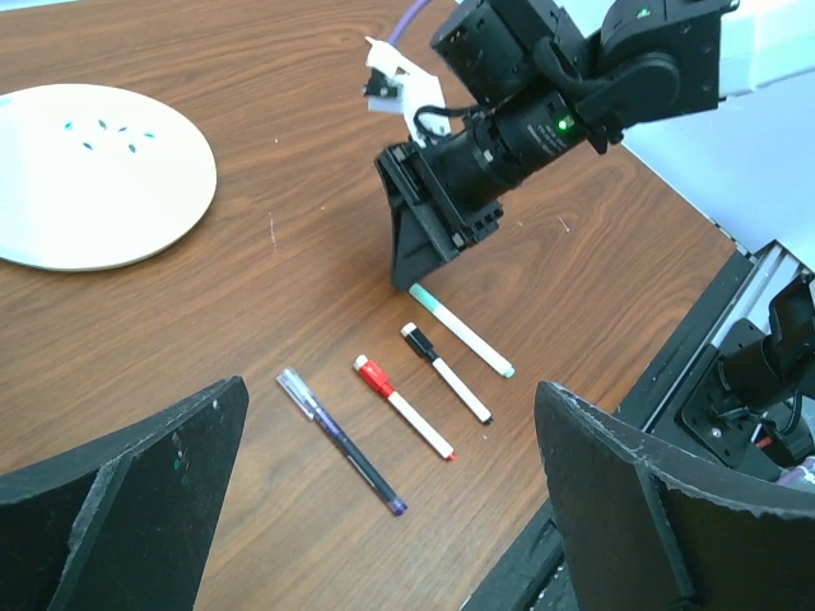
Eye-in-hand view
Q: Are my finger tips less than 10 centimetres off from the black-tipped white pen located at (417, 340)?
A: Nope
